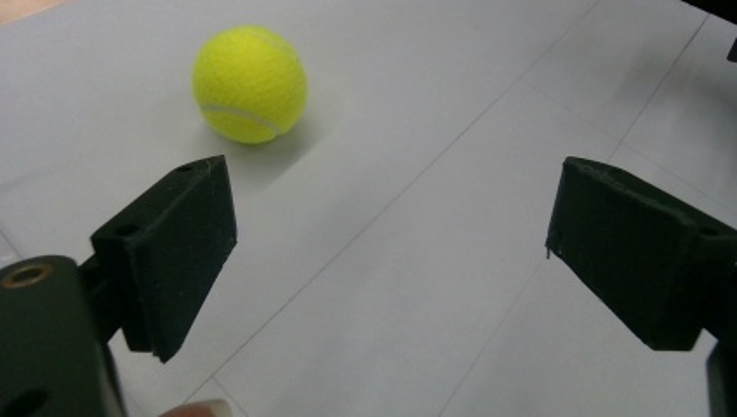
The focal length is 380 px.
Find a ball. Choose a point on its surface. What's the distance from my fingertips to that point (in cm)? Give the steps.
Where the fingertips would meet: pixel (385, 192), depth ≈ 10.8 cm
Ball: pixel (249, 82), depth ≈ 19.8 cm
Forward = object depth − fingertip depth = 19.8 − 10.8 = 9.0 cm
Right of the fingertips ≈ -6.7 cm
Down from the fingertips ≈ -6.2 cm
Total distance = √(forward² + right² + down²) = √(9.0² + (-6.7)² + (-6.2)²) = 12.8 cm
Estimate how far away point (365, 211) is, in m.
0.231
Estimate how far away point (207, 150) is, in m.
0.238
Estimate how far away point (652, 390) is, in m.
0.197
